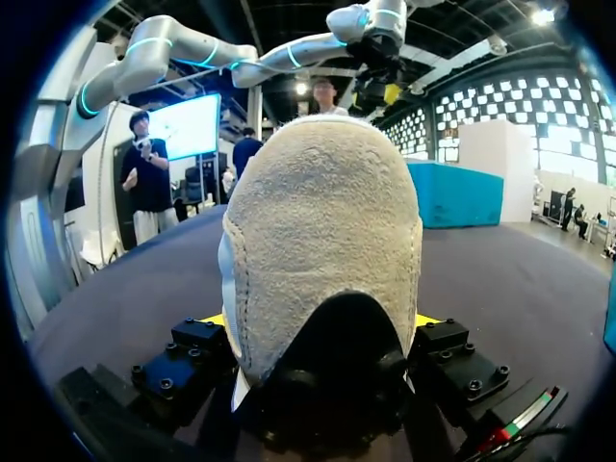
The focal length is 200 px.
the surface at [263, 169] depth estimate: 6.0 centimetres
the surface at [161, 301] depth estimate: 15.1 centimetres
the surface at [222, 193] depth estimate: 453.6 centimetres
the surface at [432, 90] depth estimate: 454.1 centimetres
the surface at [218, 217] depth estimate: 56.0 centimetres
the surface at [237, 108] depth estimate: 469.6 centimetres
